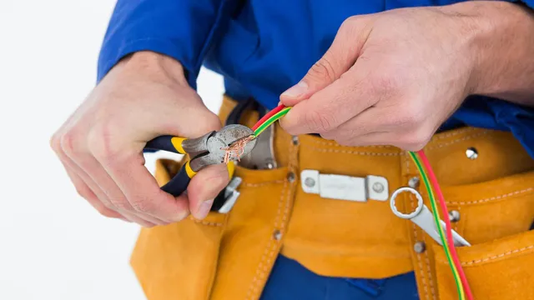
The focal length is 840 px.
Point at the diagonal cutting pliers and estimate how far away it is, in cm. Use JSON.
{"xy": [200, 152], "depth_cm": 74.8}
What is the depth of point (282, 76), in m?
0.858
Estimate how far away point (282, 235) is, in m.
0.886
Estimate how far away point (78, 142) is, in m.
0.779
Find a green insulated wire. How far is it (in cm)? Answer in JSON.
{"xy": [270, 121], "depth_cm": 72.0}
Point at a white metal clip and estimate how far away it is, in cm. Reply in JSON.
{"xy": [345, 186], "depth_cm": 85.3}
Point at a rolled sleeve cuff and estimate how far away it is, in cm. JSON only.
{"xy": [143, 46], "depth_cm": 84.6}
